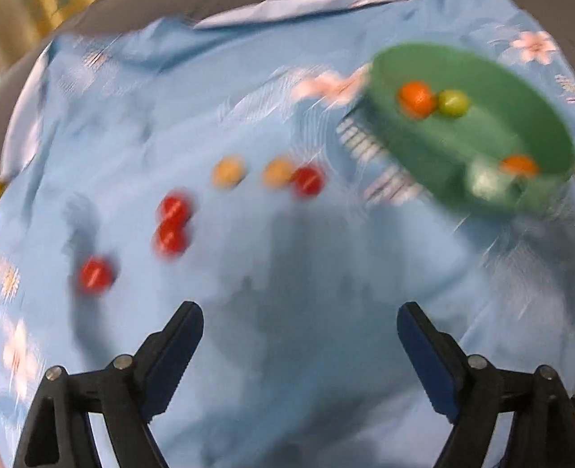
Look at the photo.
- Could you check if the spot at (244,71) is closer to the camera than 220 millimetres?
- No
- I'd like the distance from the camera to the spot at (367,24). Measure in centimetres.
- ~34.3 centimetres
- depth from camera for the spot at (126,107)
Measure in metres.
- ~0.311 metres
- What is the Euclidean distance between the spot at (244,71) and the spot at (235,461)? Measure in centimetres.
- ~42.8 centimetres
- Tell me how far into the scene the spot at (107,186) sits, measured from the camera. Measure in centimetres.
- ~24.1 centimetres
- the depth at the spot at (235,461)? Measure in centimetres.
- ~11.1 centimetres
